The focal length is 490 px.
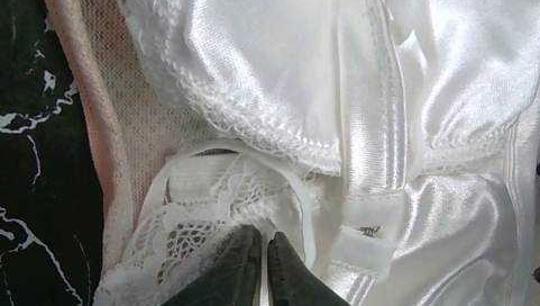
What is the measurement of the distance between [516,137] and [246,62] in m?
0.103

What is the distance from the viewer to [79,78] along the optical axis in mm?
125

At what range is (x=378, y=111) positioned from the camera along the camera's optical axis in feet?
0.437

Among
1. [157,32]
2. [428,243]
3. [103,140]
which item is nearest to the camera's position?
[157,32]

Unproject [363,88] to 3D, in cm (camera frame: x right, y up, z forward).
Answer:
(2.5, 1.7, 13.1)

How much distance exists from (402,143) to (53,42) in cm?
9.6

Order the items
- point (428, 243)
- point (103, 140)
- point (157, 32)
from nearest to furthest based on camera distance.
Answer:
point (157, 32) < point (103, 140) < point (428, 243)

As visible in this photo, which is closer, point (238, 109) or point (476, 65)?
point (238, 109)

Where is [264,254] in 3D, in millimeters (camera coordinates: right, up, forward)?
(-1, -27, 127)

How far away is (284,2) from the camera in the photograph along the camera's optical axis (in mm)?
118

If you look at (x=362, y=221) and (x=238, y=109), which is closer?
(x=238, y=109)

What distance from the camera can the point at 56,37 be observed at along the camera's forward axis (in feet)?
0.404

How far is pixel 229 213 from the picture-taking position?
0.131 metres

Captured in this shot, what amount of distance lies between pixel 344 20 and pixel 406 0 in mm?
21

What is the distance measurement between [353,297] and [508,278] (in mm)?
66

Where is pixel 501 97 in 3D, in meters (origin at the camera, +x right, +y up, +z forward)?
(0.071, 0.017, 0.150)

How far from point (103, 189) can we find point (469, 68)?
112 mm

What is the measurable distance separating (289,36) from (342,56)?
0.060 feet

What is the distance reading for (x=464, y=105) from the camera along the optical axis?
0.147 meters

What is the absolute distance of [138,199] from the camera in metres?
0.136

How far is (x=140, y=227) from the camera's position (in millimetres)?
130

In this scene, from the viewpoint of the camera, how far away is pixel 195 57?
0.336 feet

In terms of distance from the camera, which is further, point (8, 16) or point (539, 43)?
point (539, 43)
